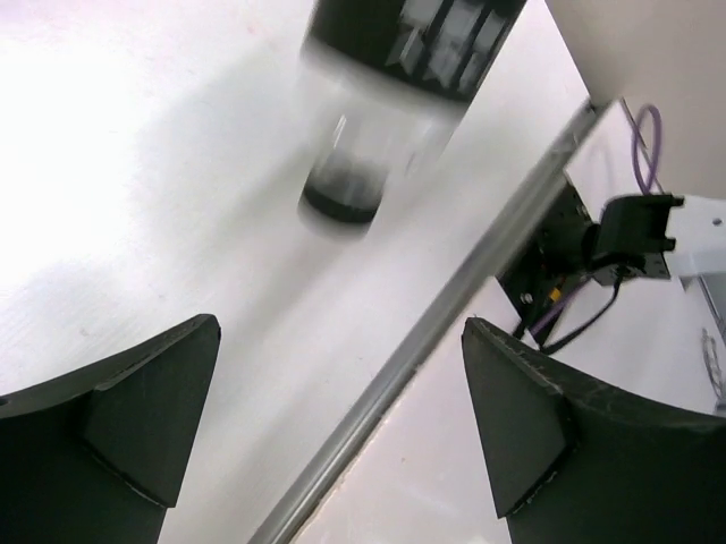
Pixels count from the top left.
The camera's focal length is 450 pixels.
relative depth the spot at pixel (518, 90) wrt the spot at pixel (439, 197)	8 centimeters
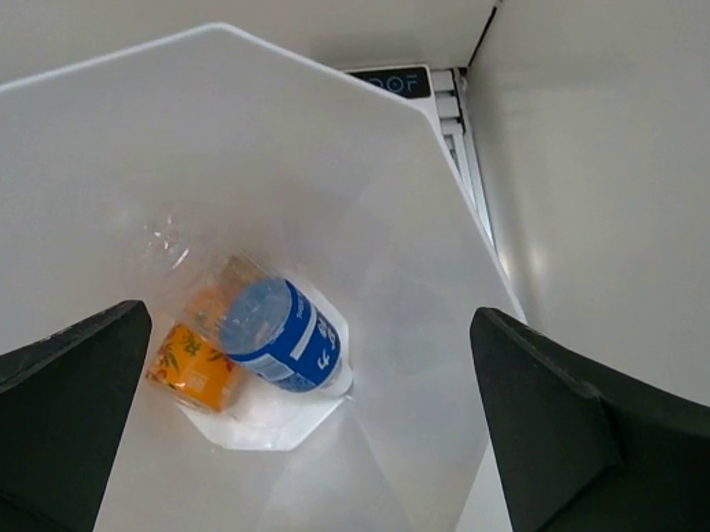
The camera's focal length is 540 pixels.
relative depth the spot at pixel (497, 13) wrt the spot at pixel (56, 242)	22 centimeters
